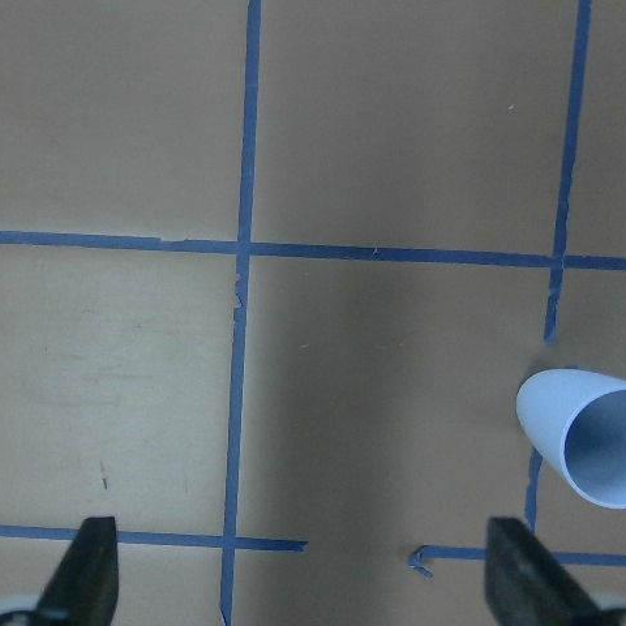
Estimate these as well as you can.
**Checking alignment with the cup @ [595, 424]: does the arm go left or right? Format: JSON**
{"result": "right"}

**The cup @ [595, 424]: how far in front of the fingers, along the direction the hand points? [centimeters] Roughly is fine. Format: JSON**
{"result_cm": 29}

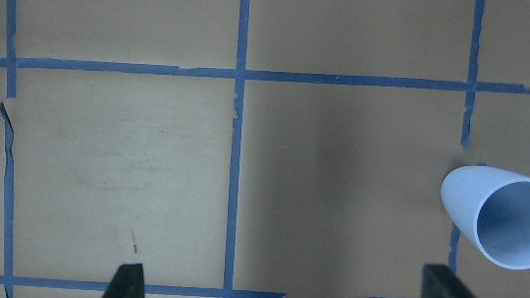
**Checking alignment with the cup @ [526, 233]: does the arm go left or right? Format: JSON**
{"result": "right"}

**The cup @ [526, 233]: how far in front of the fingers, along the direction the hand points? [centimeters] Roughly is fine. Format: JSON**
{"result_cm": 25}

